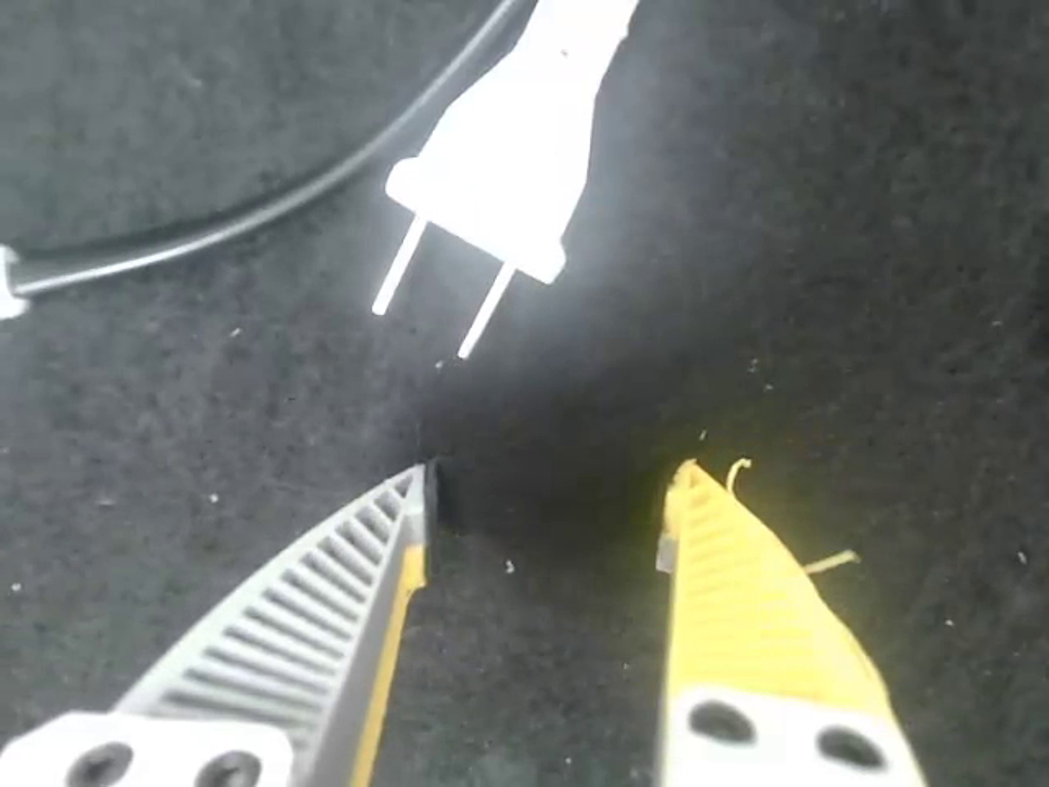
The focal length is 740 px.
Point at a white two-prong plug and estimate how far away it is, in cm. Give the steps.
Pixel: (500, 174)
Edges: (424, 144), (582, 188)
Apparent span = √((582 − 424)² + (188 − 144)²) = 164 px
Real span ≈ 2.0 cm
Depth = focal length × real span / apparent span = 740 × 2.0 / 164 = 9.0 cm
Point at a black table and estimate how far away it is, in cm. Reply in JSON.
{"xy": [851, 248], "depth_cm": 10.5}
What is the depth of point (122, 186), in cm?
9.9
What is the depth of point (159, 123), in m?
0.10
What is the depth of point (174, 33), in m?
0.09
